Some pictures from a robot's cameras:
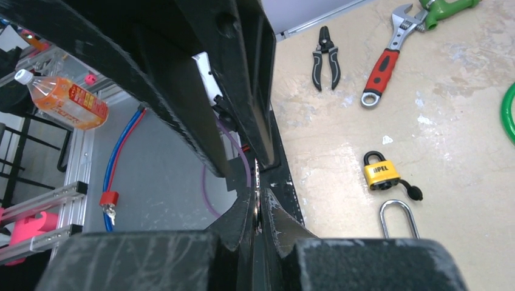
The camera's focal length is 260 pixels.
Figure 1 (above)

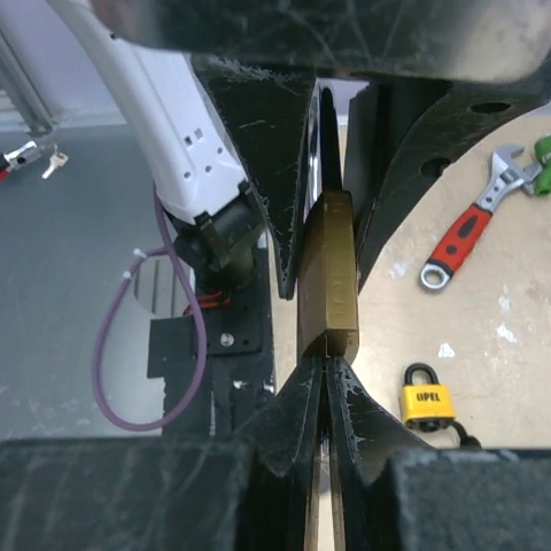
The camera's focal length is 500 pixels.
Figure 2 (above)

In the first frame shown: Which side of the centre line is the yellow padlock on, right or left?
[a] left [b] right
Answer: b
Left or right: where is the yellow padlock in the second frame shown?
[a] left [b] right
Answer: b
